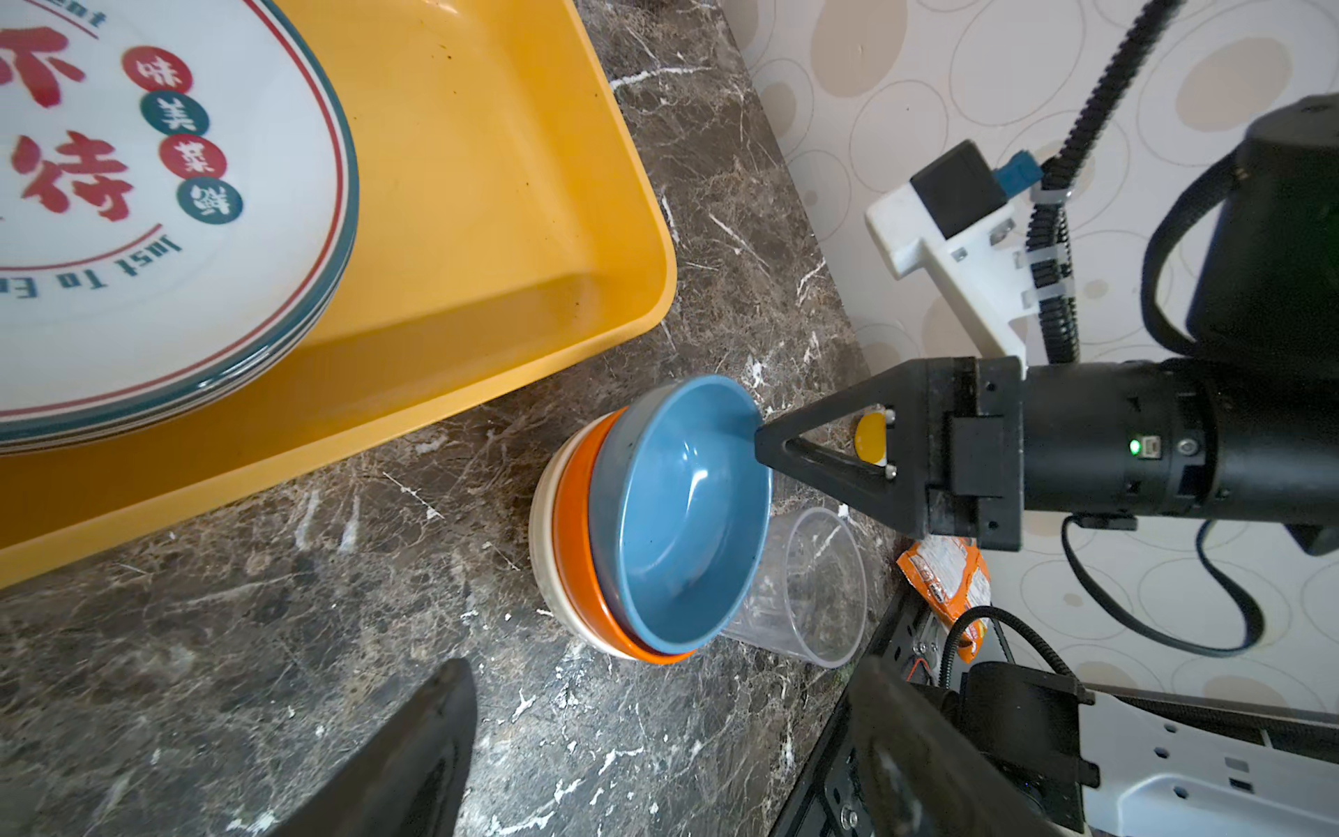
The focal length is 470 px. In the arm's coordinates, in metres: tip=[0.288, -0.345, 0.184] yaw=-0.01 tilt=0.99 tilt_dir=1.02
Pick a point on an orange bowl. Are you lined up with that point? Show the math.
Orange bowl: at (579, 543)
Going straight down, the gripper lands at: (431, 636)
Error right in the image ≈ 0.028 m
Error up in the image ≈ 0.035 m
Image right, in the arm's axes = (cos(yaw), sin(yaw)) = (cos(-0.01), sin(-0.01)) = (1.000, -0.010)
Image up, in the arm's axes = (-sin(yaw), cos(yaw)) = (0.010, 1.000)
Move = error right × image right + error up × image up = 0.028 × (1.000, -0.010) + 0.035 × (0.010, 1.000) = (0.028, 0.035) m
New position = tip + move = (0.288, -0.345) + (0.028, 0.035) = (0.316, -0.310) m
Length of the move = √(0.028² + 0.035²) = 0.045 m
Lined up (within 0.02 m)? 0.045 ≥ 0.02, so no
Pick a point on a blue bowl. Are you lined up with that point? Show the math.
Blue bowl: at (689, 508)
Going straight down, the gripper lands at: (431, 636)
Error right in the image ≈ 0.099 m
Error up in the image ≈ 0.057 m
Image right, in the arm's axes = (cos(yaw), sin(yaw)) = (cos(-0.01), sin(-0.01)) = (1.000, -0.010)
Image up, in the arm's axes = (-sin(yaw), cos(yaw)) = (0.010, 1.000)
Move = error right × image right + error up × image up = 0.099 × (1.000, -0.010) + 0.057 × (0.010, 1.000) = (0.100, 0.056) m
New position = tip + move = (0.288, -0.345) + (0.100, 0.056) = (0.388, -0.289) m
Length of the move = √(0.100² + 0.056²) = 0.115 m
Lined up (within 0.02 m)? 0.115 ≥ 0.02, so no
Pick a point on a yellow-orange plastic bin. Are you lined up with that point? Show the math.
Yellow-orange plastic bin: at (471, 182)
Going straight down, the gripper lands at: (431, 636)
Error right in the image ≈ -0.015 m (measured parallel to the ground, though from here the point appears right of the landing spot)
Error up in the image ≈ 0.237 m
Image right, in the arm's axes = (cos(yaw), sin(yaw)) = (cos(-0.01), sin(-0.01)) = (1.000, -0.010)
Image up, in the arm's axes = (-sin(yaw), cos(yaw)) = (0.010, 1.000)
Move = error right × image right + error up × image up = -0.015 × (1.000, -0.010) + 0.237 × (0.010, 1.000) = (-0.013, 0.237) m
New position = tip + move = (0.288, -0.345) + (-0.013, 0.237) = (0.275, -0.108) m
Length of the move = √((-0.013)² + 0.237²) = 0.237 m
Lined up (within 0.02 m)? 0.237 ≥ 0.02, so no
